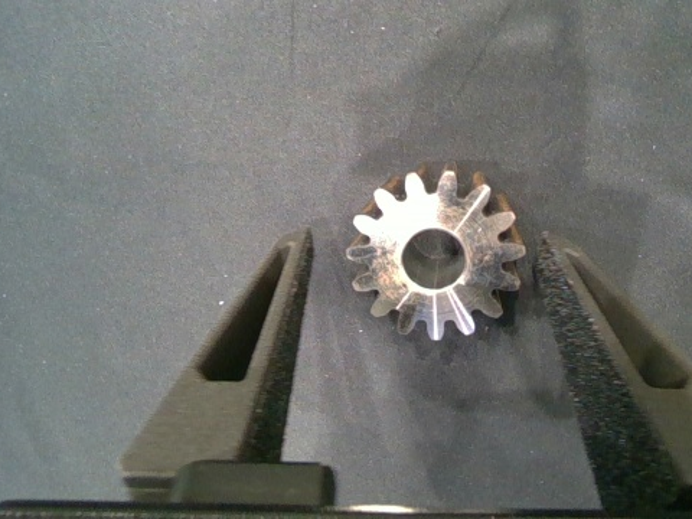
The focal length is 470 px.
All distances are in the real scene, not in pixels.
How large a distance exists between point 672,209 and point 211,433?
12.4 cm

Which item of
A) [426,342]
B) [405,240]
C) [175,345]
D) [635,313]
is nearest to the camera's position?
[635,313]

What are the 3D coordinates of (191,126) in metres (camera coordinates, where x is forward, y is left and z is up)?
(0.142, 0.045, 0.039)

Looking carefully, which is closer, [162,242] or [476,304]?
[476,304]

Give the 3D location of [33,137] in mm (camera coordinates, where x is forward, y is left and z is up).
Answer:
(155, 98, 38)

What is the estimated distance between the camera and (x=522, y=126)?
12.1 cm

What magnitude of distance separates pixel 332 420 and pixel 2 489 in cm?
15.1

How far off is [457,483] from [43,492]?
0.555 feet

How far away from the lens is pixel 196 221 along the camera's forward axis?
150 millimetres

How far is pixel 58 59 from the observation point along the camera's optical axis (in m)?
0.145

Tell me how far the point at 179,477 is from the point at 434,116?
10.2cm

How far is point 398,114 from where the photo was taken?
0.127 m

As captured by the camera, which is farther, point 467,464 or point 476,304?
point 467,464

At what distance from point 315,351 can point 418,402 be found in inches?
1.50

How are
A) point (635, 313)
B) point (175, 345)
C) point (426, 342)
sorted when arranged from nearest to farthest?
point (635, 313)
point (426, 342)
point (175, 345)

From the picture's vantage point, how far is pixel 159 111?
0.468ft

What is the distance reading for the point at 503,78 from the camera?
0.388ft

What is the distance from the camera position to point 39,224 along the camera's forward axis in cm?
16.4

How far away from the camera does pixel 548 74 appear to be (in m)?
0.116

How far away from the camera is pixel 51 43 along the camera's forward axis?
0.144m

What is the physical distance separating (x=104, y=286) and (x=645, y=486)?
0.162 metres

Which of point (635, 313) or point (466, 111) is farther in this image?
point (466, 111)

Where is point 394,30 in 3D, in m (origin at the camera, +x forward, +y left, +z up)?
(0.121, -0.013, 0.060)
